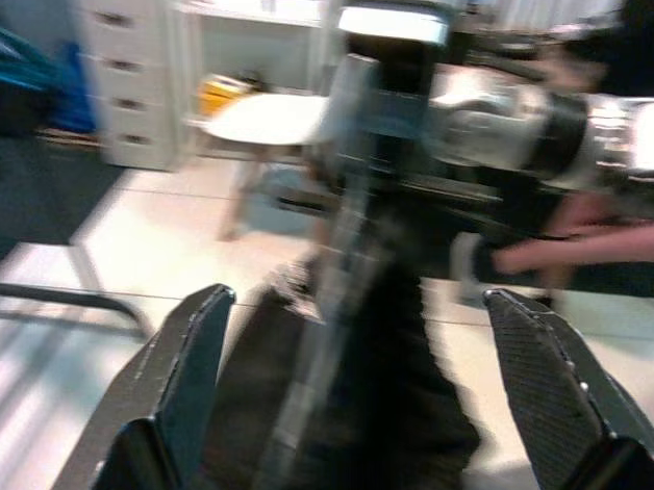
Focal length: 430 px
Need to know the nearer one: the spot at pixel (632, 147) or the spot at pixel (562, 406). Reply in plain English.

The spot at pixel (562, 406) is closer to the camera.

Need to know the nearer one: the spot at pixel (2, 469) or the spot at pixel (588, 386). Reply in plain English.

The spot at pixel (588, 386) is closer to the camera.

Need to know the nearer one: the spot at pixel (533, 145) or the spot at pixel (154, 461). Reply in plain English.

The spot at pixel (154, 461) is closer to the camera.

Distance from the spot at pixel (2, 469) to the spot at pixel (154, 461)? A rough figure will do. Reply in plain English.

They're about 41 inches apart.

